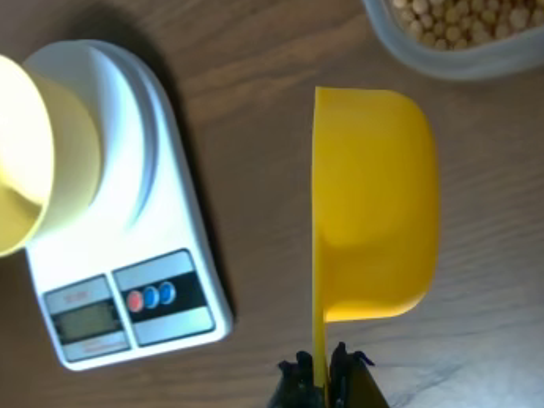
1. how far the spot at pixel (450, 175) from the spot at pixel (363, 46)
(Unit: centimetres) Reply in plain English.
The spot at pixel (450, 175) and the spot at pixel (363, 46) sit about 8.8 centimetres from each other.
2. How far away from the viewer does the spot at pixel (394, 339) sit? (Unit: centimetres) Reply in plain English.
Along the camera's viewing axis, the spot at pixel (394, 339) is 28.1 centimetres out.
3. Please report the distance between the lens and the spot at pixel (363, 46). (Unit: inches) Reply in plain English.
The range from the camera to the spot at pixel (363, 46) is 11.4 inches.
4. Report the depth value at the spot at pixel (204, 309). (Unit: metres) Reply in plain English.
The estimated depth of the spot at pixel (204, 309) from the camera is 0.322 metres.
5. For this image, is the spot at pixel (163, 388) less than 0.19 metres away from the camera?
Nope
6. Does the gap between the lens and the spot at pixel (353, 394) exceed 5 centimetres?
Yep
